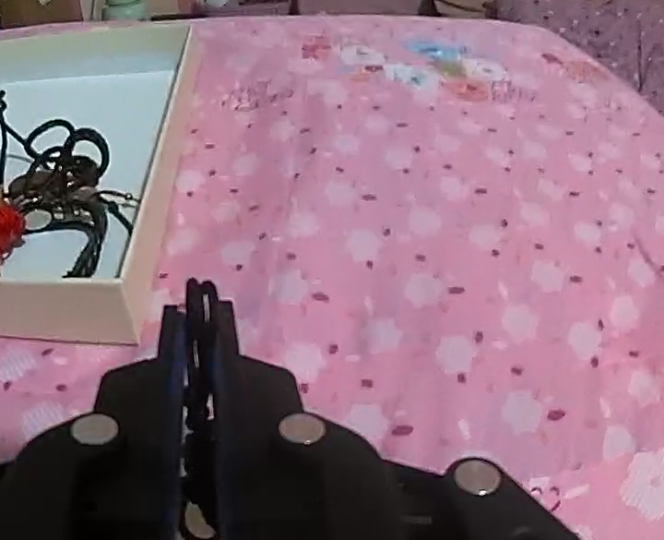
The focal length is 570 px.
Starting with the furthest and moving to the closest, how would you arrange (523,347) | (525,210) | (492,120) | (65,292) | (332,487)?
(492,120) > (525,210) > (523,347) > (65,292) > (332,487)

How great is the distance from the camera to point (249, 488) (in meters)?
0.070

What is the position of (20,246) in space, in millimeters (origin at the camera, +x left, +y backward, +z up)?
(138, -228, 7)

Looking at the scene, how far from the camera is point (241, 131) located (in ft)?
0.988

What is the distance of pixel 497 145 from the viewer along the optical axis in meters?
0.294

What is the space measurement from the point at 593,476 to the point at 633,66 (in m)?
0.893

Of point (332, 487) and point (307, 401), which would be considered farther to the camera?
point (307, 401)

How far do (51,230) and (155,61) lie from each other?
0.564ft

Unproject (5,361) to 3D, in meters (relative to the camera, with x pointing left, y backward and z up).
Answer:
(0.117, -0.184, -0.038)

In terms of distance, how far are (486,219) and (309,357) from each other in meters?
0.106

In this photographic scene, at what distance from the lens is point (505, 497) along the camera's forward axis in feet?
0.219

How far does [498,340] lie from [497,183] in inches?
3.78

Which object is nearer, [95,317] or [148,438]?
[148,438]

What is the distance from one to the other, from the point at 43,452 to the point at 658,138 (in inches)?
14.66

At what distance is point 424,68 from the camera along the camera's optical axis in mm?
361

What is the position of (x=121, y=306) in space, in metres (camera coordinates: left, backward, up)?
(0.070, -0.182, -0.013)

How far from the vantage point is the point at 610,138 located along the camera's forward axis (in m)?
0.312

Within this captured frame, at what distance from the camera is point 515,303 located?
213 mm

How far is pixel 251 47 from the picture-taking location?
1.238ft

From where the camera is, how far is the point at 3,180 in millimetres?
262

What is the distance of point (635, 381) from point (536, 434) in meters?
0.048

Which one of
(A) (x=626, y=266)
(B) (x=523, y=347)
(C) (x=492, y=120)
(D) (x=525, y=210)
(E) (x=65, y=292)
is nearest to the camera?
(E) (x=65, y=292)

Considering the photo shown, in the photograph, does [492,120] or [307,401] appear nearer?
[307,401]
